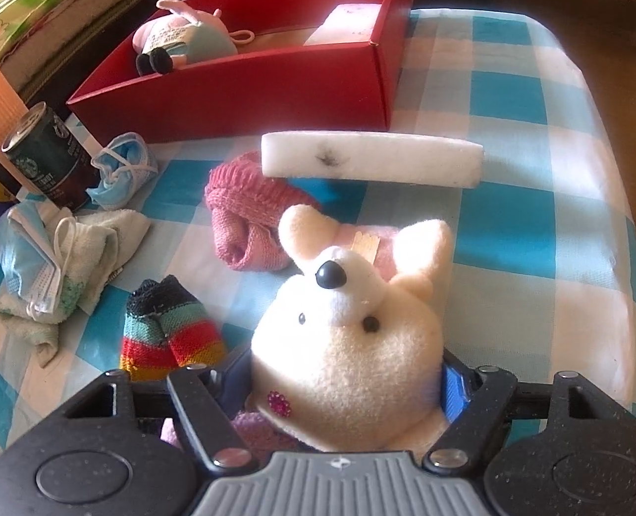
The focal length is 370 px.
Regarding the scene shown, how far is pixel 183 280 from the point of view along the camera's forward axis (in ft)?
0.700

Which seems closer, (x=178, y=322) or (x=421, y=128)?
(x=178, y=322)

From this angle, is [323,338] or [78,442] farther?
[323,338]

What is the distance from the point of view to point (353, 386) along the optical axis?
4.02 inches

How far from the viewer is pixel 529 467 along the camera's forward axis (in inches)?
1.90

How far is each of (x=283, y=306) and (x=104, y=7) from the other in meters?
0.623

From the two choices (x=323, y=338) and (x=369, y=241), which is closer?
(x=323, y=338)

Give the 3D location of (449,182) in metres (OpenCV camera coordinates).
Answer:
(0.057, -0.033, 0.151)

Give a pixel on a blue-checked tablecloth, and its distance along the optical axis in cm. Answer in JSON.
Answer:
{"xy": [509, 206], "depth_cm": 18.1}

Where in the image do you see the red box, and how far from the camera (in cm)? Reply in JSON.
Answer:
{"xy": [287, 87], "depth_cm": 21.1}

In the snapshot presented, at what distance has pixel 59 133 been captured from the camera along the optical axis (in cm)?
23.2

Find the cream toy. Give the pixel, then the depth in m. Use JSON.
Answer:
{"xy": [347, 355], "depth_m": 0.105}

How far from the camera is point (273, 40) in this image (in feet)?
1.092

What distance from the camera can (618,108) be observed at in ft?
1.672

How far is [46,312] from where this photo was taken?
18.9cm

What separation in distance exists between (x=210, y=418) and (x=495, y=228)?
0.542 ft

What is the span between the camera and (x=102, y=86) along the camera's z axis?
0.954 ft

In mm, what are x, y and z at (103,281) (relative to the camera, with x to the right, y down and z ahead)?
(-146, 15, 220)

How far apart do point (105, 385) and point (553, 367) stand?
0.173 m

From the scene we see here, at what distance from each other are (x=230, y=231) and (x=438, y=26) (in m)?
0.277
